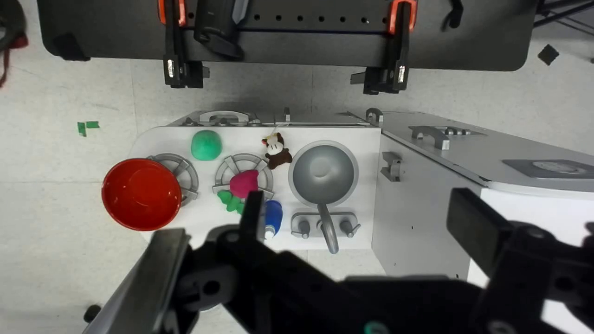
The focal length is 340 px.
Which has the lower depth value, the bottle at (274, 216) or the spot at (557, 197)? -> spot at (557, 197)
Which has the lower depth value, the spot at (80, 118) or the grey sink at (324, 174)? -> grey sink at (324, 174)
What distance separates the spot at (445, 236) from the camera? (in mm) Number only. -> 492
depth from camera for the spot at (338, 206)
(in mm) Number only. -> 816
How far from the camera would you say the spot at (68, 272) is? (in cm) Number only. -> 128.4
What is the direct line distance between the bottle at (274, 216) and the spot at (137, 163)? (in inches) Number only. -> 12.1
